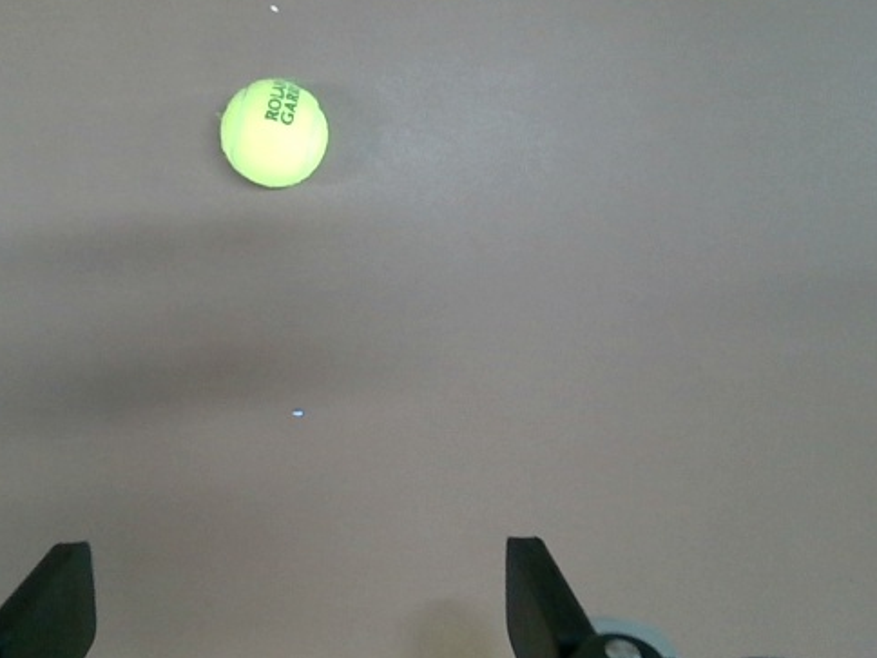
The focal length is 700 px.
the tennis ball at 272,124 approach depth from the jaw tips (cm) = 27.6
lateral correction for the tennis ball at 272,124 (cm) = 3.1 to the left
Camera frame vertical offset sign from the tool axis for the tennis ball at 272,124 = up
